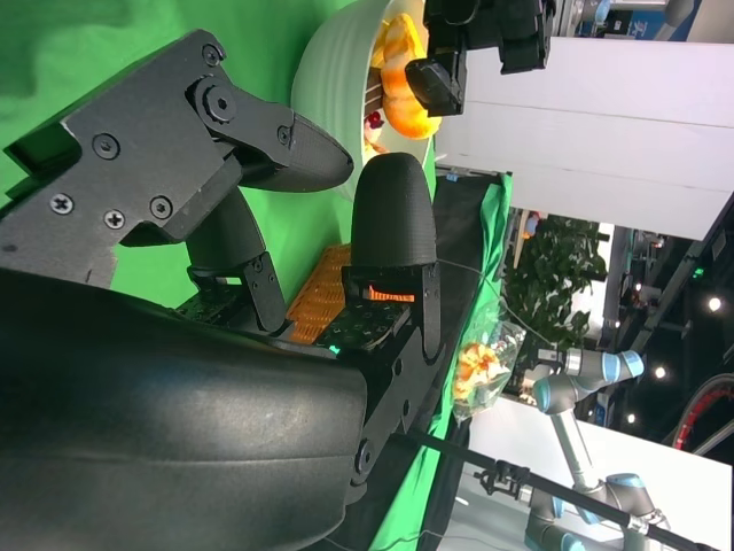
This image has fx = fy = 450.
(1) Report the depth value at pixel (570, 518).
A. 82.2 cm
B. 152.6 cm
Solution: B
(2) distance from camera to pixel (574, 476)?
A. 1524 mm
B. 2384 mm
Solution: A
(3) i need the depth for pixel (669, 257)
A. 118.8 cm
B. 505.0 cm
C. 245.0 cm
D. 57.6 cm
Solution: B
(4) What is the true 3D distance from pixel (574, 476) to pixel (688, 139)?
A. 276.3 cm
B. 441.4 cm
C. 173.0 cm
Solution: C
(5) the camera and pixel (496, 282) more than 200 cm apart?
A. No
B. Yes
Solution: A
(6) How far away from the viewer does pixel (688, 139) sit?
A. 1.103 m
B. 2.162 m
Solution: B
